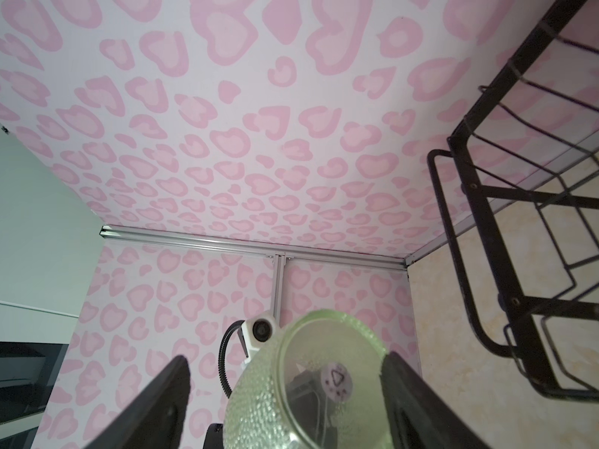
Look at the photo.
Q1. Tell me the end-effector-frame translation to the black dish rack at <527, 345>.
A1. right 0.156 metres, down 0.046 metres and forward 0.046 metres

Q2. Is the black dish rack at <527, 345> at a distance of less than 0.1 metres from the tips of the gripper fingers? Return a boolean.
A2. false

